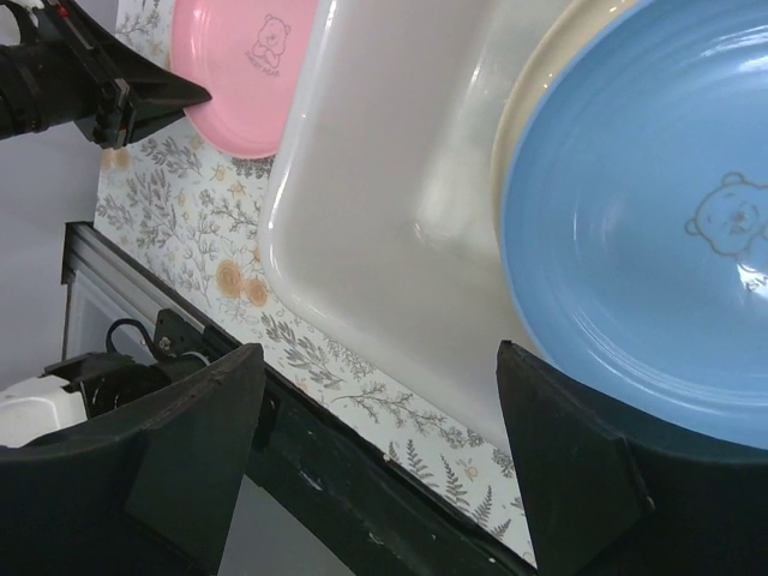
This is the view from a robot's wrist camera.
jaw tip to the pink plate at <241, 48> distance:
381 millimetres
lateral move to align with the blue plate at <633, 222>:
116 millimetres right
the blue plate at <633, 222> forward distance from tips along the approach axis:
83 millimetres
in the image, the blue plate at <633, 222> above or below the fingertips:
above
